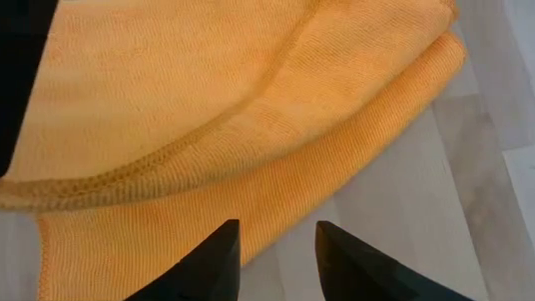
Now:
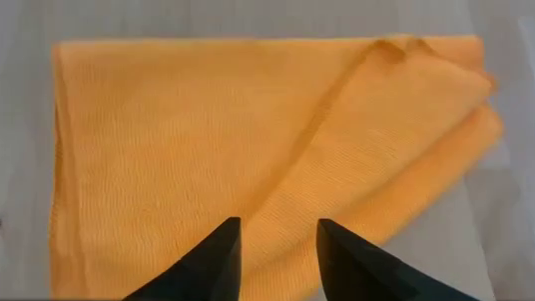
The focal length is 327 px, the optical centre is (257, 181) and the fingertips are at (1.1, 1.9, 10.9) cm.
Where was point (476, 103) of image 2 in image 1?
[439, 31]
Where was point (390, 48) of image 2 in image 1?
out of view
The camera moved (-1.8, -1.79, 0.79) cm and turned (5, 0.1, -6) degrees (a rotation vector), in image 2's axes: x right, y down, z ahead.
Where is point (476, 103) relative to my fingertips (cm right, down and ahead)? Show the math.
In image 1: (439, 31)
Lens distortion: small
Corrected for the turn = (439, 31) rotated by (-5, -0.1, 6) degrees = (445, 83)
Parallax in x = 445 - 476 = -31 px
Pixels from centre = 445 - 257 = 188 px
Depth = (focal length · move right - pixels from centre · move ahead) / parallax = (327 · (-1.8) - 188 · 0.79) / (-31) = (-588.6 - 148.52) / (-31) = -737.12 / (-31) = 23.8 cm
Right of the camera ≈ 16.2 cm
Down from the camera ≈ -5.7 cm
Offset = (right, down, depth) - fingertips = (16.2, -5.7, 23.8) - (1.1, 1.9, 10.9) = (15.1, -7.6, 12.9) cm
Between the fingers? no
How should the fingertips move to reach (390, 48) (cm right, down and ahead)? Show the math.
In image 1: out of view, so can't triangulate
Depth ≈ 23.5 cm
Right of the camera = (x - centre x) · depth / focal length = (390 - 257) · 23.5 / 327 = 9.6 cm
Down from the camera = (y - centre y) · depth / focal length = (48 - 181) · 23.5 / 327 = -9.6 cm
Offset = (right, down, depth) - fingertips = (9.6, -9.6, 23.5) - (1.1, 1.9, 10.9) = (8.5, -11.5, 12.6) cm
Between the fingers? no
